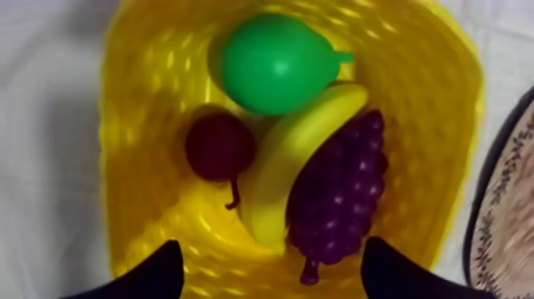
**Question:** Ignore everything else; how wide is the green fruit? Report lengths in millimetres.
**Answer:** About 66 millimetres.

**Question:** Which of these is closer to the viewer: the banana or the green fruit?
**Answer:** The green fruit is in front.

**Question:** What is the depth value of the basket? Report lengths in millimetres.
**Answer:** That's 235 millimetres.

